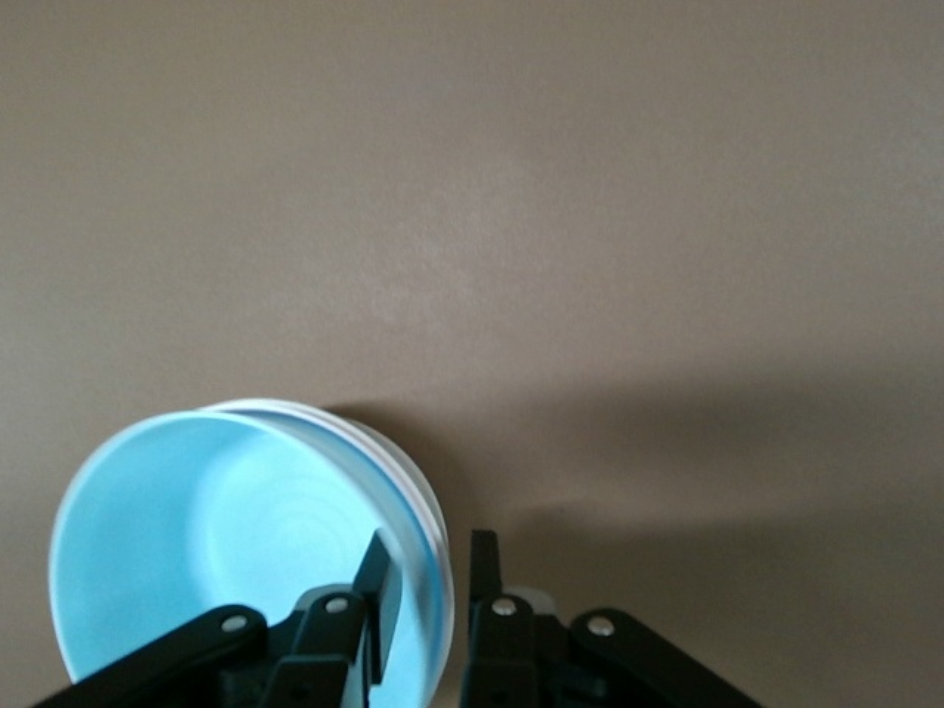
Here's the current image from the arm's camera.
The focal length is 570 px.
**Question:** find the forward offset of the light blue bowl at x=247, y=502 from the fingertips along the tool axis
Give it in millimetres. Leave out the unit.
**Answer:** 49

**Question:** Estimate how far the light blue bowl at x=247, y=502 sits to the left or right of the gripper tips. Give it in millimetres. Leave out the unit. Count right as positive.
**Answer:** -74

